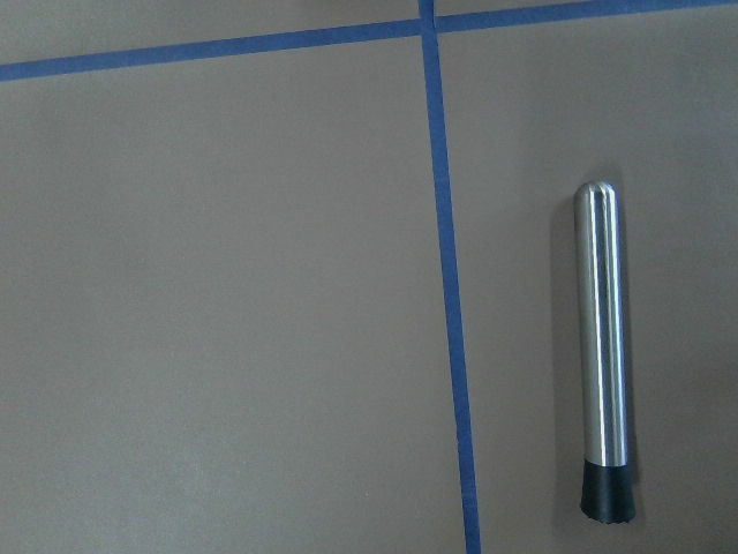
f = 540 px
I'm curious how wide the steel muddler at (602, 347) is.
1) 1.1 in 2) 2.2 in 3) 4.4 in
1

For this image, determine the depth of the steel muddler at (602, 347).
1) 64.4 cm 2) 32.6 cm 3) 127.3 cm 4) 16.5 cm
2

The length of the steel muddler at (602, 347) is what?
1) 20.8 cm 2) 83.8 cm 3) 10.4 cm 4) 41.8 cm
1

